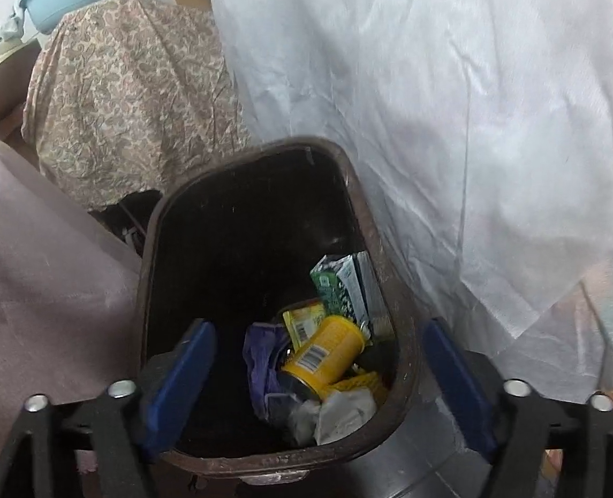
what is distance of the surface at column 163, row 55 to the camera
61.7 centimeters
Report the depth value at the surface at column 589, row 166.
9.6 centimeters
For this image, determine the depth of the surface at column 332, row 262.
44.0 centimeters
